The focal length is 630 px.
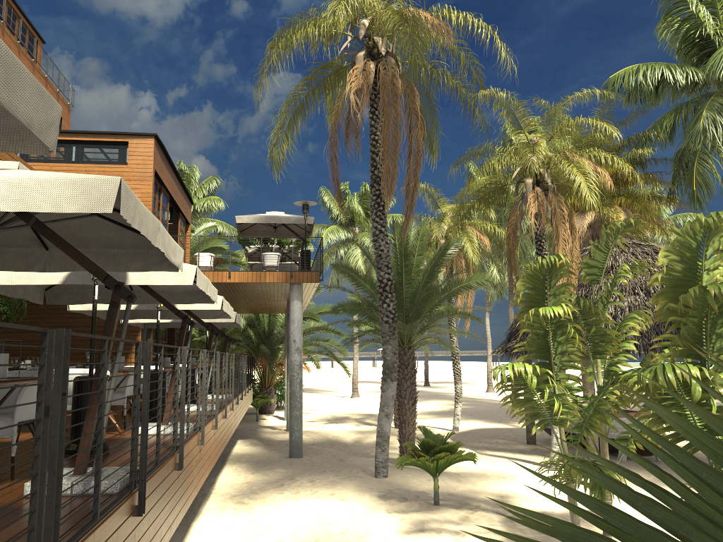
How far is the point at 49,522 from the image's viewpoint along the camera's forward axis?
8.14ft

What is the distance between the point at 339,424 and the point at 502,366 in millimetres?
18662

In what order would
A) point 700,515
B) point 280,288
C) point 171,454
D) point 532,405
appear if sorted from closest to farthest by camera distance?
point 700,515, point 171,454, point 532,405, point 280,288

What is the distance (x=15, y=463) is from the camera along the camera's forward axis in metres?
2.30

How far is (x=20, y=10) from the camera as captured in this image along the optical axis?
31.3 metres

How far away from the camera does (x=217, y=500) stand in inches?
463

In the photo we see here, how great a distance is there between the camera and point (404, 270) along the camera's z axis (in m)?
15.9

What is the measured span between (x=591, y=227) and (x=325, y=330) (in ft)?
45.2

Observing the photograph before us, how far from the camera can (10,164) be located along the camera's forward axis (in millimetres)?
4305

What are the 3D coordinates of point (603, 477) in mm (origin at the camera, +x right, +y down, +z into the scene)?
(348, 315, 901)

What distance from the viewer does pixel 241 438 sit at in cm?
2120

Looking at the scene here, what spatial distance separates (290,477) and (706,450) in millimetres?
14464

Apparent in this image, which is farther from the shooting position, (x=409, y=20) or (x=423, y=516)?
(x=409, y=20)

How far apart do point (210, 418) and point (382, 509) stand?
12.6 ft

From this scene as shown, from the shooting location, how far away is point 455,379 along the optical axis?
2420 centimetres

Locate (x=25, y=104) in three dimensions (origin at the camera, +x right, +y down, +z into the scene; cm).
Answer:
(-116, -53, 216)

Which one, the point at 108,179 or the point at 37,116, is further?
the point at 108,179

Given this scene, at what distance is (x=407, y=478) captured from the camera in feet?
45.4

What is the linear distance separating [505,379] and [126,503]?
185 inches

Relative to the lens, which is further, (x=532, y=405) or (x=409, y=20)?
(x=409, y=20)

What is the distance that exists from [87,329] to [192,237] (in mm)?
17932

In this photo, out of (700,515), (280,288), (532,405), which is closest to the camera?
(700,515)

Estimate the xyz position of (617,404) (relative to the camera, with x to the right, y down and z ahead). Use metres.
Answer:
(3.33, 1.89, 8.15)
